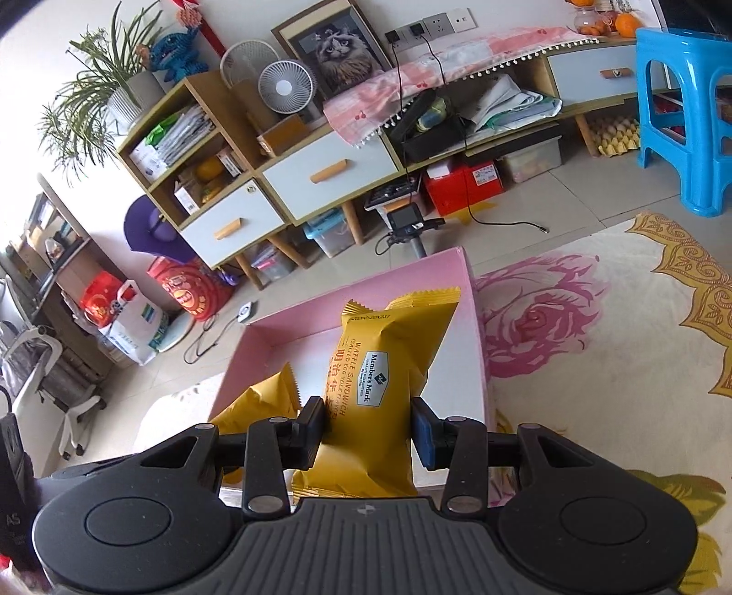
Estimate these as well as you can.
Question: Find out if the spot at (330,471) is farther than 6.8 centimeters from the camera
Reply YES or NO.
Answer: YES.

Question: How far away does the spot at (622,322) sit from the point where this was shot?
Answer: 19.7 centimeters.

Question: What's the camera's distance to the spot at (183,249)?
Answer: 115.4 centimeters.

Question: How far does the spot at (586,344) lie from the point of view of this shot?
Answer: 20.5 centimeters.

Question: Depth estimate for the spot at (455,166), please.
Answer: 91.7 centimeters.

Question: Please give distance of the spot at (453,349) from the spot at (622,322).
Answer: 13.7 centimeters.

